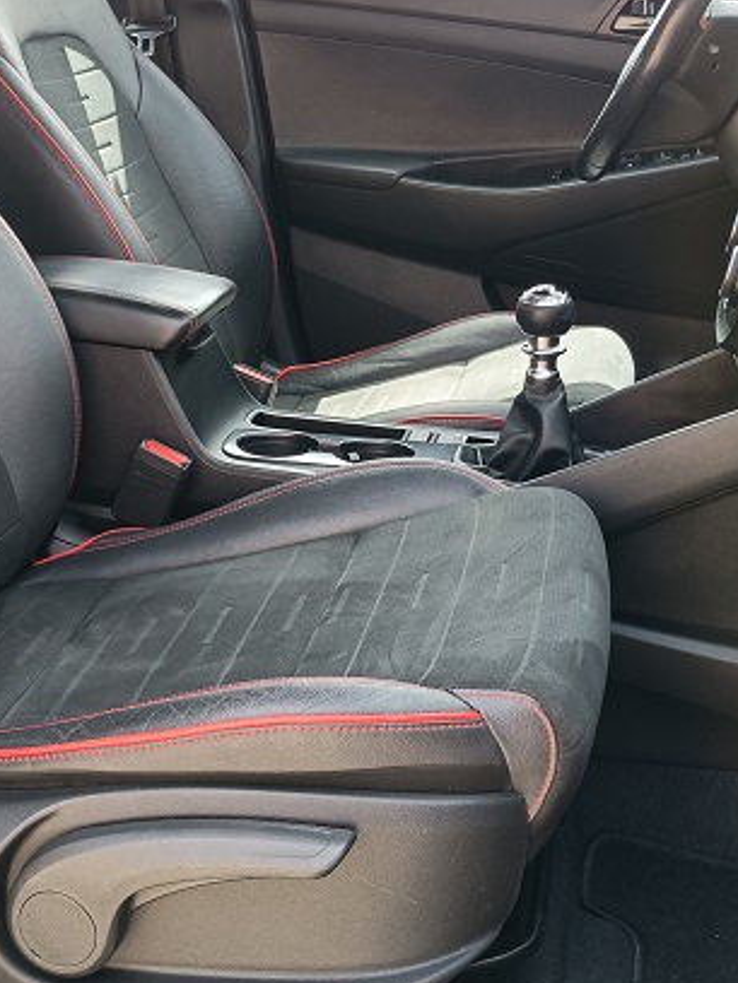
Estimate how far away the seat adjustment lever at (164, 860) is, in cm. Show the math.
Endpoints: (27, 962), (349, 830)
True size ≈ 18.7 cm
Size in pixels = sqrt((349 - 27)^2 + (962 - 830)^2) = 348 px
Focal length ≈ 1570 px
Depth = focal length * true size / size in pixels = 1570 * 18.7 / 348 = 84.4 cm
